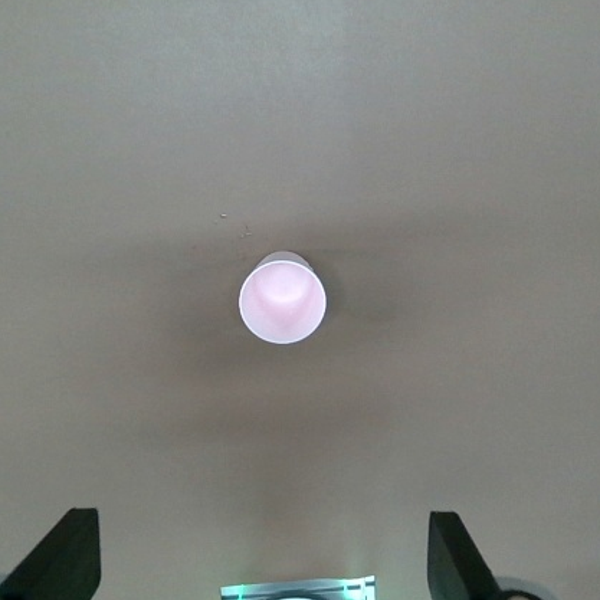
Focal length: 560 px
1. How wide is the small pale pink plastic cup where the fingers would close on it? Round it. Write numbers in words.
eight centimetres
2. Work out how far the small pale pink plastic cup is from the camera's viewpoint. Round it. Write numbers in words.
fifty-three centimetres
